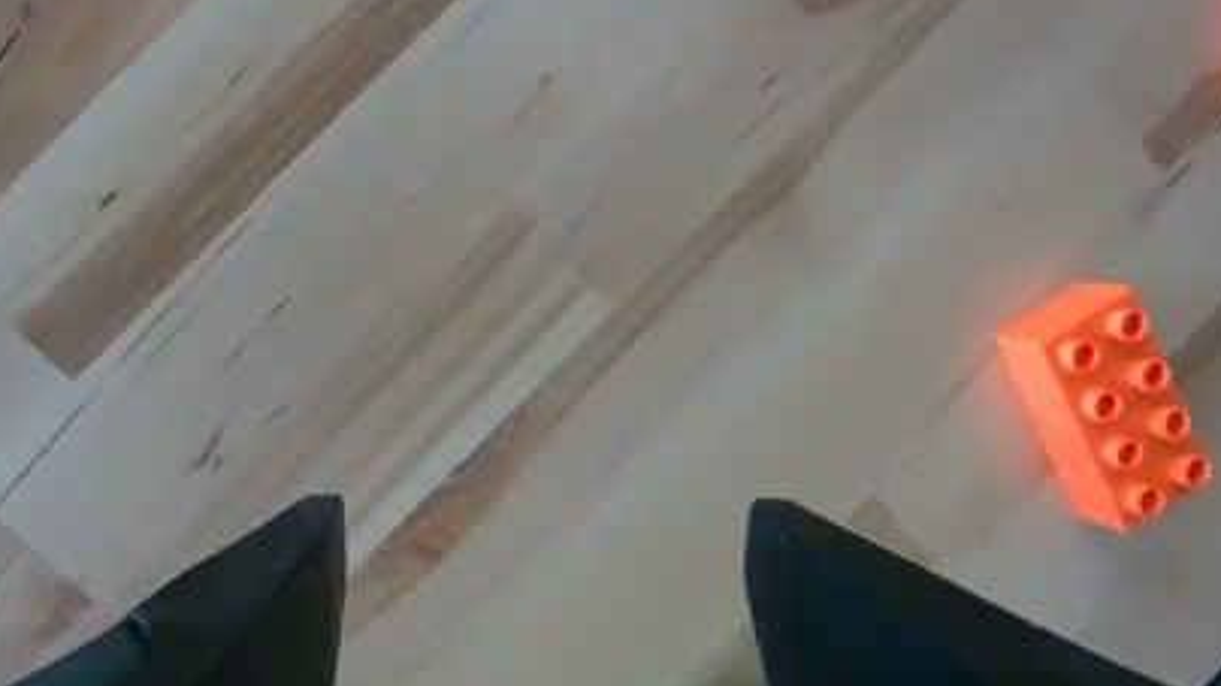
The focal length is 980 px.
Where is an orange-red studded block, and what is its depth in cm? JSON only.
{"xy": [1086, 364], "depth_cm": 26.7}
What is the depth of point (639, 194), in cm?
26.6
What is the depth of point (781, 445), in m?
0.28
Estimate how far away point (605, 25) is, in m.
0.26
